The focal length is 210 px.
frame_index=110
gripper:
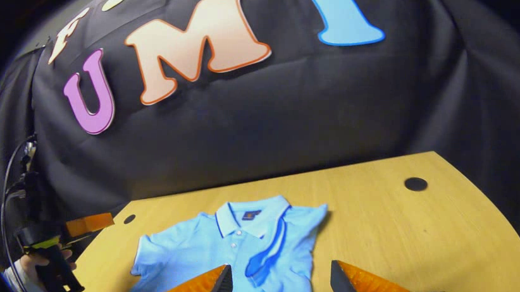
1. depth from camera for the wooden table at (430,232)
0.200 meters
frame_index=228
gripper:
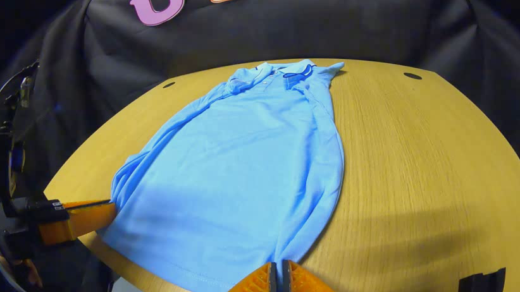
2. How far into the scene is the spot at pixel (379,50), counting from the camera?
0.534 meters
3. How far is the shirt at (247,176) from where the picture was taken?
0.220 meters
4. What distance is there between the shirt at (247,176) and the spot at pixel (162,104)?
0.437 meters
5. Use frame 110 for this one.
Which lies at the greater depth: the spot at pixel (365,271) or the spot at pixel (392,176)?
The spot at pixel (392,176)
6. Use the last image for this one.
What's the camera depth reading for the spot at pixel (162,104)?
0.519 meters
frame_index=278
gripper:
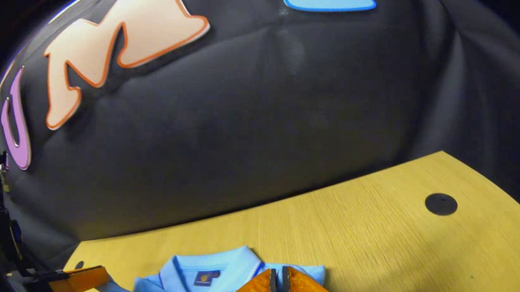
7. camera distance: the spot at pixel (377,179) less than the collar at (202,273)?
No
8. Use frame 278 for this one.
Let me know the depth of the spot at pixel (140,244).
0.317 meters
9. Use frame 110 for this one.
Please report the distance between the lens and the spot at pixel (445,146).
0.445 meters
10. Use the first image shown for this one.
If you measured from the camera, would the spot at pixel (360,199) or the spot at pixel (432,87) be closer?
The spot at pixel (360,199)
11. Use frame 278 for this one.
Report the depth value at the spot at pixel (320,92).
0.290 meters
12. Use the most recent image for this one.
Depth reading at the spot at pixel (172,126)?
0.287 meters
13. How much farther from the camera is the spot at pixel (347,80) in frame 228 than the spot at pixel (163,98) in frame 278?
0.133 meters
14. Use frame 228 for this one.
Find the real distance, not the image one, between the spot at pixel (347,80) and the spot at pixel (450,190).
0.346 meters
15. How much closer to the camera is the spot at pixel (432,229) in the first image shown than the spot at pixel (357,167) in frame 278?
0.133 meters
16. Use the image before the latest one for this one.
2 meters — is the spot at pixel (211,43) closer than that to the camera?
Yes
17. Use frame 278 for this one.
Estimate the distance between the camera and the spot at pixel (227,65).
0.268 meters
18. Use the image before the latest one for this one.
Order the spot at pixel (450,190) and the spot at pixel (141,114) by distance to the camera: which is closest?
The spot at pixel (450,190)
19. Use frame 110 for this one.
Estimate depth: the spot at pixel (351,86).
0.426 meters
